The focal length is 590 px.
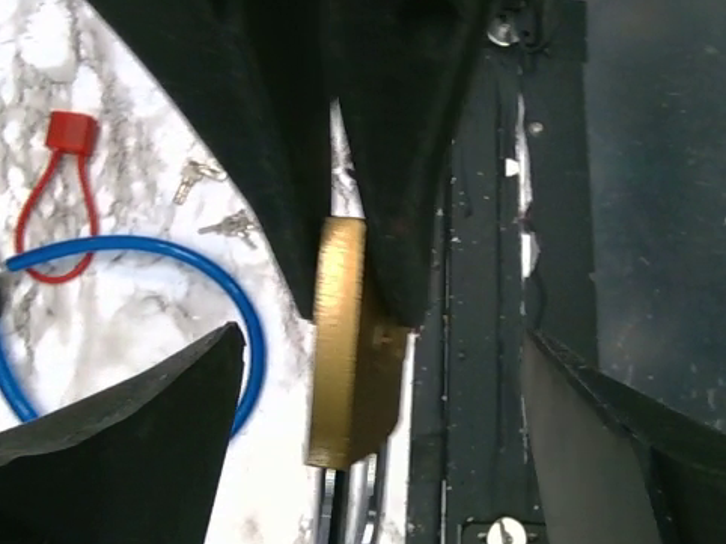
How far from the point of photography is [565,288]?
1.582ft

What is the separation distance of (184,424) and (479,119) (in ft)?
1.501

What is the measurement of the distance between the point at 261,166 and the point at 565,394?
65 millimetres

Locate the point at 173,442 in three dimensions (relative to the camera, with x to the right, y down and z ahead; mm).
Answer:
(-33, 30, 107)

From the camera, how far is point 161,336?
0.474 meters

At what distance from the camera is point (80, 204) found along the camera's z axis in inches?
19.63

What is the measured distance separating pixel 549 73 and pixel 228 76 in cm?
50.5

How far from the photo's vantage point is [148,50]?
0.265 feet

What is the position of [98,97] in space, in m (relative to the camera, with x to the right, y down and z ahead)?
(-0.225, -0.149, 0.520)

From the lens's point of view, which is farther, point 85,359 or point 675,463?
point 85,359

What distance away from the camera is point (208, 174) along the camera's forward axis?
504 mm

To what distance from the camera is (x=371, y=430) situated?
0.419 ft

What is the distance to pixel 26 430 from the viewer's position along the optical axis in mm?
90

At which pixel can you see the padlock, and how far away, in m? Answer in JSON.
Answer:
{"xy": [341, 341], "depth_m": 0.116}

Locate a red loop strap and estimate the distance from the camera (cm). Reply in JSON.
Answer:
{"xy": [59, 198], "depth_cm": 49.9}

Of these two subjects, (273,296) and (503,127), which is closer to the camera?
(273,296)

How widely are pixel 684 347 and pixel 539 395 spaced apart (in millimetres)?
419

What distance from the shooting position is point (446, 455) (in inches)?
17.99

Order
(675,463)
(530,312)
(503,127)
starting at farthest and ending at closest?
(503,127) → (530,312) → (675,463)
